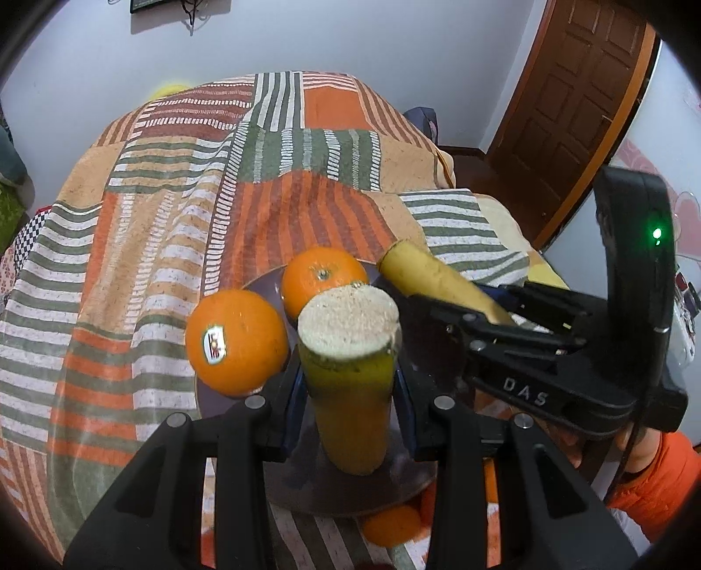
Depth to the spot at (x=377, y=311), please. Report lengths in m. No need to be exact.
0.09 m.
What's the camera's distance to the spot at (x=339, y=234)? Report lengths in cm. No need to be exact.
26 cm.
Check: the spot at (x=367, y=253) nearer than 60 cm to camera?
Yes.
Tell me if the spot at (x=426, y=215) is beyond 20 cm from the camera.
Yes.
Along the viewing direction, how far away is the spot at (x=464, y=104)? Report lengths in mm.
1411 mm.
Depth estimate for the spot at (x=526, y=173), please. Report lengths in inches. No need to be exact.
61 in.
